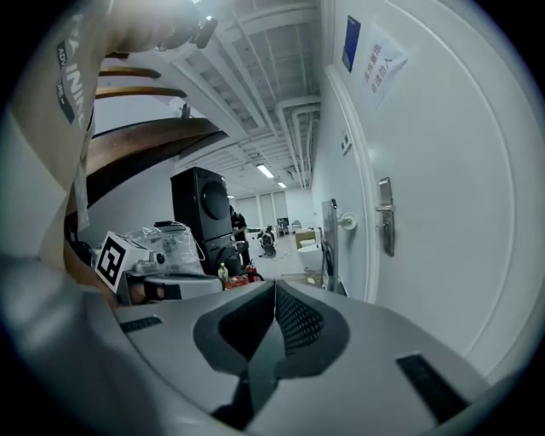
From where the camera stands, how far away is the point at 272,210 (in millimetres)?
4482

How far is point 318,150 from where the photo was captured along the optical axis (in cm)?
196.0

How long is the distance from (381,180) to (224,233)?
166.9cm

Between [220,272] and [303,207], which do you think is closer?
[220,272]

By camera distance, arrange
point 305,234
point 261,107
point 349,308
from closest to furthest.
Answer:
point 349,308 → point 261,107 → point 305,234

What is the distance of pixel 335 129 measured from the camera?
3.059 ft

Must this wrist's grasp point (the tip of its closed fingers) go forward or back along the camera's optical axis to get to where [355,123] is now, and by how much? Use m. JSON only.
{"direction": "forward", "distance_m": 0.458}

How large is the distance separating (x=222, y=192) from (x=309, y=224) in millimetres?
3221

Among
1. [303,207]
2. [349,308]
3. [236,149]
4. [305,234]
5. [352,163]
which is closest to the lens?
[349,308]

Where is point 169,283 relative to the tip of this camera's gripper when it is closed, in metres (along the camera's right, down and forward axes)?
(-0.126, 0.030, 0.018)

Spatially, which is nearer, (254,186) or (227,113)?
(227,113)

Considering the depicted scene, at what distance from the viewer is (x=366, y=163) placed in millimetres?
578

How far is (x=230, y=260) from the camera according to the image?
1639 mm

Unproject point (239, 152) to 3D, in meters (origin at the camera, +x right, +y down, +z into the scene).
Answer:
(-0.746, -1.339, 2.472)

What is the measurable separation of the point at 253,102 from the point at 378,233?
1.699 metres

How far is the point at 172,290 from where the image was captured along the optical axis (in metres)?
0.126

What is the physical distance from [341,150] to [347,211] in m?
0.551

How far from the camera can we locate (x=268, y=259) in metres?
3.556

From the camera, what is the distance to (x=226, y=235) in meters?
1.639

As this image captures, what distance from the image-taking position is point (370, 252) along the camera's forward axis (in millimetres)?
625

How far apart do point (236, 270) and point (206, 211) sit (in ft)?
2.953

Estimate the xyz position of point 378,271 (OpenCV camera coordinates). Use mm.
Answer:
(569, 300, 568)

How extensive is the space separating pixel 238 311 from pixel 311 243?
3337mm

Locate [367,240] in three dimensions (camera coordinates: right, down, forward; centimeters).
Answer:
(54.3, 14.0, 66.1)

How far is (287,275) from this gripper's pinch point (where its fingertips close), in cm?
272.6

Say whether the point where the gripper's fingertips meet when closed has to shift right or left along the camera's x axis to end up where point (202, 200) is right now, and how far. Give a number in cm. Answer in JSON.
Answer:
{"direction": "left", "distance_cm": 80.9}

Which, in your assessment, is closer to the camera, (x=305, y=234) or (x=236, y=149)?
(x=236, y=149)
